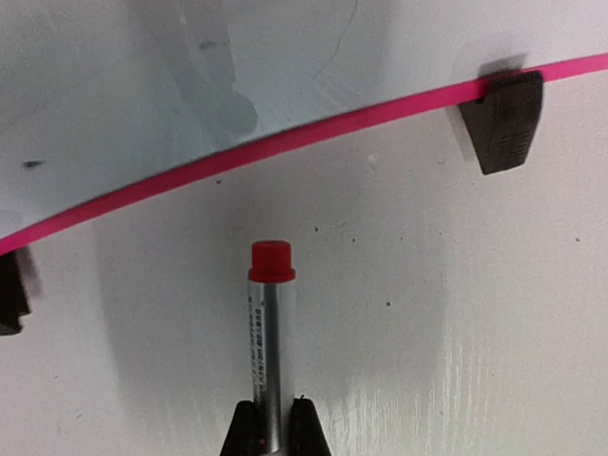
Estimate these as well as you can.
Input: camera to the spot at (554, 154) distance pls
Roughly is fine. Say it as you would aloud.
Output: Four inches.
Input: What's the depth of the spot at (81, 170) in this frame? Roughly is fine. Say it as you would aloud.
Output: Three inches.
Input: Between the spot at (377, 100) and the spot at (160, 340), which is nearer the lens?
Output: The spot at (377, 100).
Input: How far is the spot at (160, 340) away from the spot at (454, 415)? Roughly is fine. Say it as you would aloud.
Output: Four inches.
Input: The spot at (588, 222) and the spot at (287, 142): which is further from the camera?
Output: The spot at (588, 222).
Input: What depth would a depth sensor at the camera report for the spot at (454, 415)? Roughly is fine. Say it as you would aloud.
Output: Four inches.
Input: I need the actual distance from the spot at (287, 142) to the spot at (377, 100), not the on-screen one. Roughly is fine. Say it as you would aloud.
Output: One inch.
